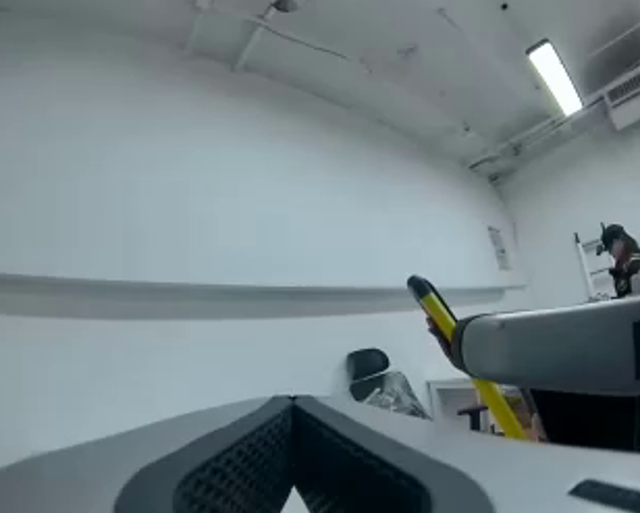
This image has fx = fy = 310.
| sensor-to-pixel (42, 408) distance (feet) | 3 |
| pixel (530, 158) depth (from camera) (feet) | 12 |
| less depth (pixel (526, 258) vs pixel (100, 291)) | pixel (100, 291) |
